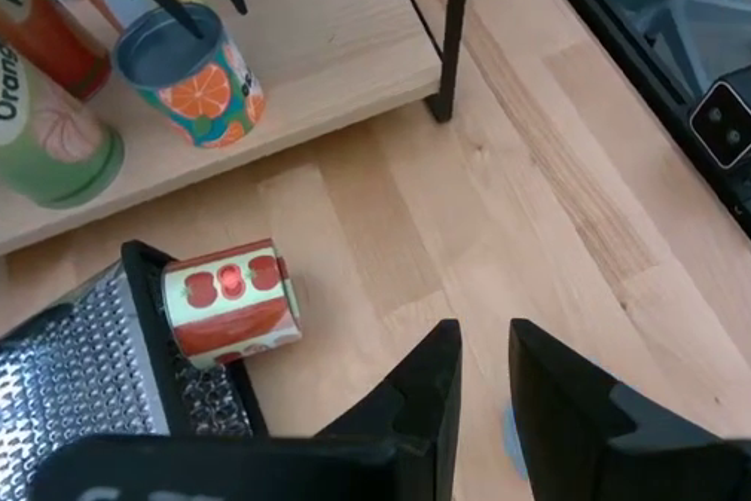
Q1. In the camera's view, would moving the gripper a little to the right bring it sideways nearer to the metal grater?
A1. No

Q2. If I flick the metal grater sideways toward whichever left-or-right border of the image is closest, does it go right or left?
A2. Left

